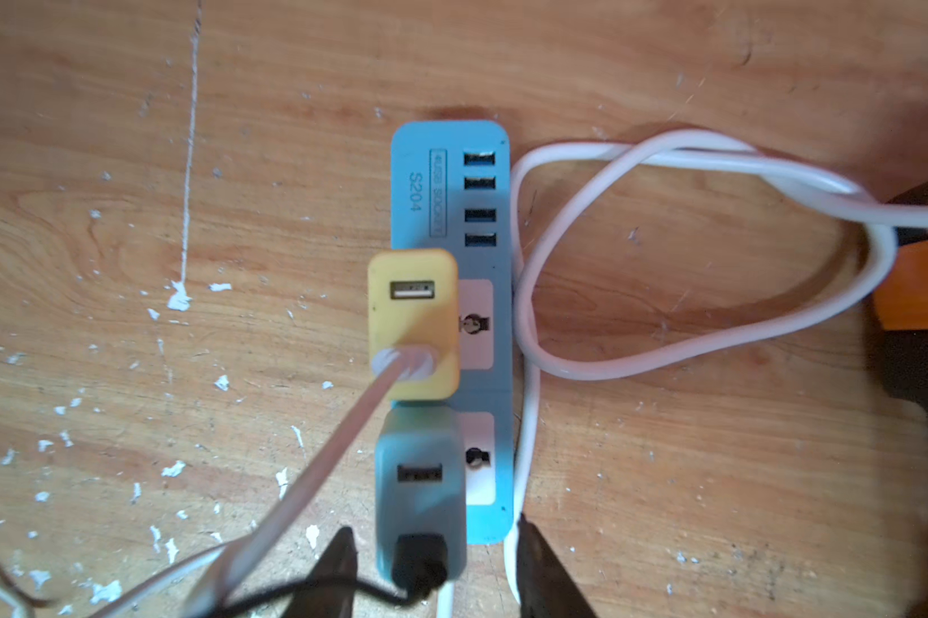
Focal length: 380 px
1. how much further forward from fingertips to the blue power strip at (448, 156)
10.7 centimeters
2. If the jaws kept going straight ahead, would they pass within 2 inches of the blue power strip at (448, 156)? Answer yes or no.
no
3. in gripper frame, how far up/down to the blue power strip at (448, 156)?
up by 7.8 centimeters
